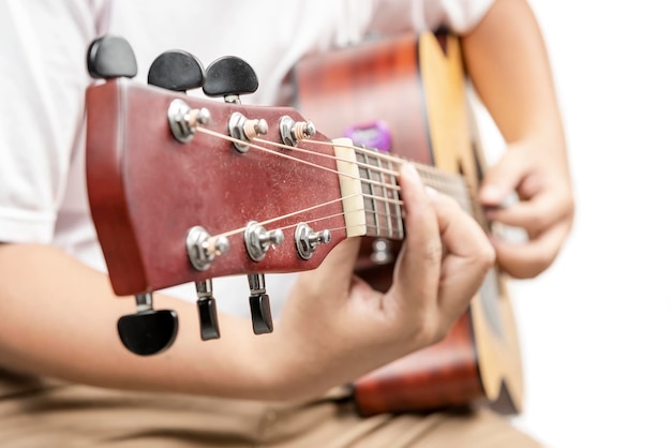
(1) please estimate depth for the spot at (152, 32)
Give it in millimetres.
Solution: 857 millimetres
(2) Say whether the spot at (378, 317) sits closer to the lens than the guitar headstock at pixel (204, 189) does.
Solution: no
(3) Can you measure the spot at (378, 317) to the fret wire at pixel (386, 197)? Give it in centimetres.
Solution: 8.3 centimetres
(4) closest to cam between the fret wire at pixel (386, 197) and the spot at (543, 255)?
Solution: the fret wire at pixel (386, 197)
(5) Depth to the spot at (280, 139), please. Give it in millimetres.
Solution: 643 millimetres
